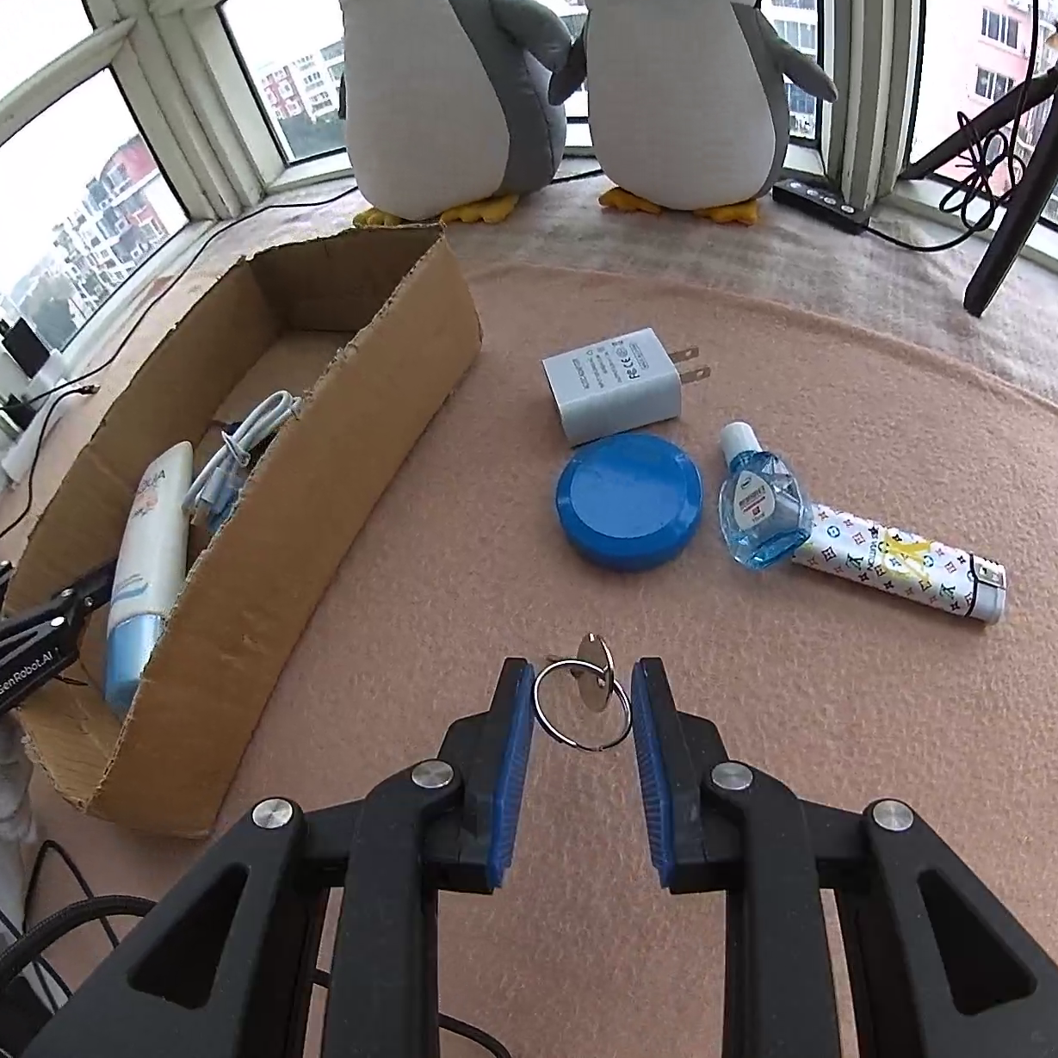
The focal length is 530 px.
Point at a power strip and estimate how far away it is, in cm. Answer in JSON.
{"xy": [815, 197], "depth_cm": 27.5}
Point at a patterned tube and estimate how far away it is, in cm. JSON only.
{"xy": [887, 558], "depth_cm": 15.1}
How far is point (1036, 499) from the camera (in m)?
0.160
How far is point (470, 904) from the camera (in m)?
0.128
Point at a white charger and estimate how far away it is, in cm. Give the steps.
Pixel: (619, 383)
Endpoints: (555, 403), (677, 367)
Apparent size = √((677 − 555)² + (403 − 367)²) = 127 px
Actual size ≈ 4.7 cm
Distance from the camera = focal length × actual size ÷ apparent size = 530 × 4.7 ÷ 127 = 19.6 cm
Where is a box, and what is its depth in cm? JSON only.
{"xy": [327, 337], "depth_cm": 26.7}
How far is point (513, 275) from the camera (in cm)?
27.2
